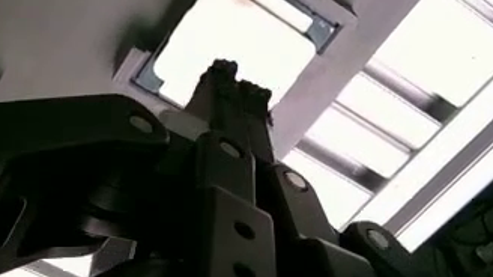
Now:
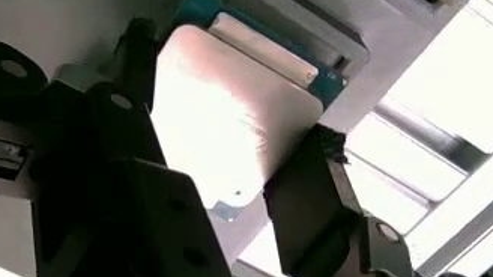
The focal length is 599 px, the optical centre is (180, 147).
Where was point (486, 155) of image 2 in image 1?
[457, 109]
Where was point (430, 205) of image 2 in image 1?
[411, 153]
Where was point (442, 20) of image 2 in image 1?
out of view
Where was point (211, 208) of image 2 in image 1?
hidden
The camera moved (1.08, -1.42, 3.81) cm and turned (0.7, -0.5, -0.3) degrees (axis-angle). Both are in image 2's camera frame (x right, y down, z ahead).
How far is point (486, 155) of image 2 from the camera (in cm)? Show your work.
Same point in image 1: (457, 109)
Lens distortion: small
Corrected for the turn = (457, 109) rotated by (-0.7, 0.5, 0.3) degrees = (463, 118)
Parallax in y = 118 - 155 = -37 px
Pixels from centre = 118 - 147 = -29 px
Depth = (focal length × move down - pixels from centre × move ahead) / parallax = (599 × (-1.42) - (-29) × 3.81) / (-37) = (-850.58 - (-110.49)) / (-37) = -740.09 / (-37) = 20.0 cm
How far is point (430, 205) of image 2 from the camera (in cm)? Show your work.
Same point in image 1: (411, 153)
Lens distortion: small
Corrected for the turn = (411, 153) rotated by (-0.7, 0.5, 0.3) degrees = (417, 162)
Parallax in y = 162 - 205 = -43 px
Pixels from centre = 162 - 147 = 15 px
Depth = (focal length × move down - pixels from centre × move ahead) / parallax = (599 × (-1.42) - 15 × 3.81) / (-43) = (-850.58 - 57.15) / (-43) = -907.73 / (-43) = 21.1 cm
